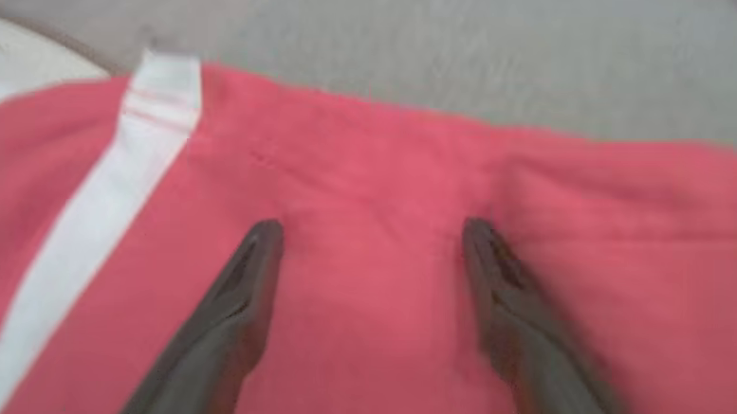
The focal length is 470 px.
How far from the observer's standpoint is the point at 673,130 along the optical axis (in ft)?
0.619

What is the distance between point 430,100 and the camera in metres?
0.185

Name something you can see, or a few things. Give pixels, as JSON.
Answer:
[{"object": "garment", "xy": [369, 148]}]

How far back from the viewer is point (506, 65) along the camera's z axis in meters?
0.197

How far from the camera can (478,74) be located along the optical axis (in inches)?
7.67

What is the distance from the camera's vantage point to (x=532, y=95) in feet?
0.629
